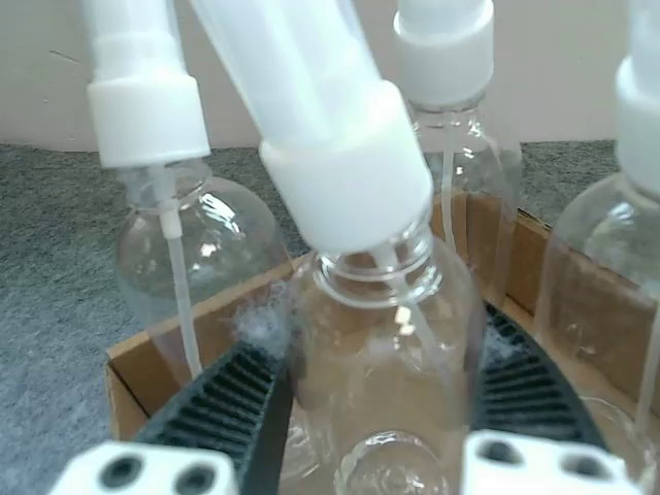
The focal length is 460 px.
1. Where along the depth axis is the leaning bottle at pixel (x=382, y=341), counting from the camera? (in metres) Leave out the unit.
0.09
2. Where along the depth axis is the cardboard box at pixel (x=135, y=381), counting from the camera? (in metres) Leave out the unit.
0.16
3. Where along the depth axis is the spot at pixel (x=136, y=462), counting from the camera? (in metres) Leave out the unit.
0.07
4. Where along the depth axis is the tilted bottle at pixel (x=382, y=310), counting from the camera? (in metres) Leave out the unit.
0.09
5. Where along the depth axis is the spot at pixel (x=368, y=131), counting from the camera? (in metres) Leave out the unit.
0.07
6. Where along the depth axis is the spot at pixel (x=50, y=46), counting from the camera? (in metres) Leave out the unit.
0.34
